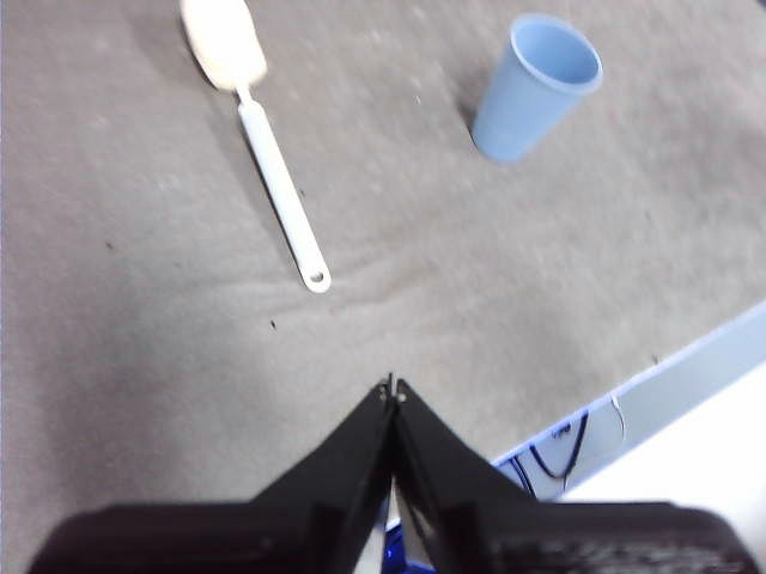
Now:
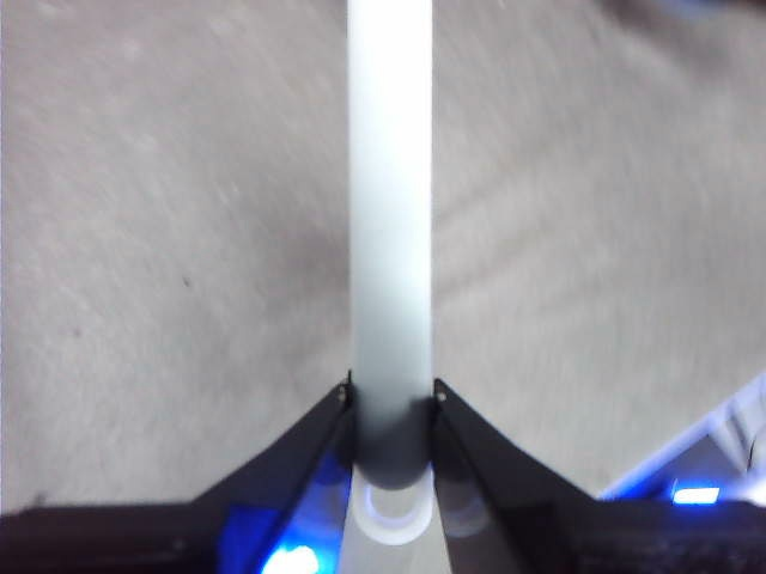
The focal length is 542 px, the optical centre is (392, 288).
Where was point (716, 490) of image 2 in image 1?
hidden
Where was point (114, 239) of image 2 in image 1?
[39, 188]
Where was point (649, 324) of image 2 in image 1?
[497, 359]
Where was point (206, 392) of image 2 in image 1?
[104, 344]
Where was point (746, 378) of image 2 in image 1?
[560, 412]
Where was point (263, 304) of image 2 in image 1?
[179, 277]
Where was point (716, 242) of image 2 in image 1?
[549, 310]
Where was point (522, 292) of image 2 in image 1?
[407, 315]
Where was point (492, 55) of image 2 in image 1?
[409, 137]
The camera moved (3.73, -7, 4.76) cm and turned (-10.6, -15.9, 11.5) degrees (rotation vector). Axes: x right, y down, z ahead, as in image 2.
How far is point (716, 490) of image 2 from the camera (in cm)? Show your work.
Same point in image 1: hidden, so can't triangulate
Estimated depth: about 30.4 cm
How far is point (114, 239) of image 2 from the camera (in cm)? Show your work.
Same point in image 1: (39, 188)
Lens distortion: small
With the camera's turn undone = (39, 188) rotated by (10.6, 15.9, -11.5) degrees = (195, 153)
Parallax in y = 153 - 239 = -86 px
Pixels from centre = 153 - 288 = -135 px
Depth = (focal length * move down - pixels from centre * move ahead) / parallax = (542 * (-7) - (-135) * 4.76) / (-86) = (-3794 - (-642.6)) / (-86) = -3151.4 / (-86) = 36.6 cm
